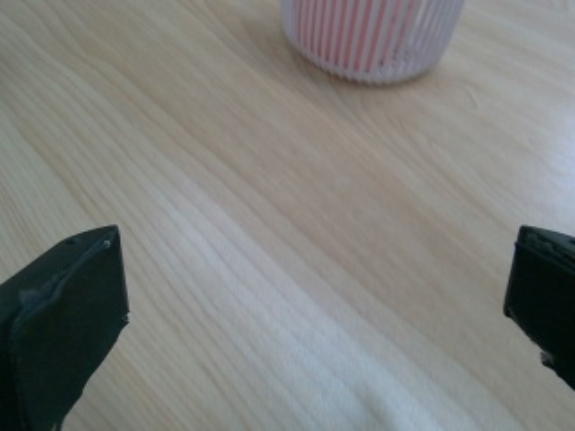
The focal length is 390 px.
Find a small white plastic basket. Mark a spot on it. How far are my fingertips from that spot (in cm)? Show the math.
Where the fingertips would meet: pixel (310, 237), depth ≈ 11.2 cm
Small white plastic basket: pixel (374, 40), depth ≈ 22.8 cm
Ahead = object depth - fingertip depth = 22.8 - 11.2 = 11.6 cm
Right of the fingertips ≈ 4.7 cm
Down from the fingertips ≈ -10.9 cm
Total distance = √(ahead² + right² + down²) = √(11.6² + 4.7² + (-10.9)²) = 16.6 cm
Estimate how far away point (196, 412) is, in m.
0.148
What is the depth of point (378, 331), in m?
0.167
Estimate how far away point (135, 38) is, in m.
0.295
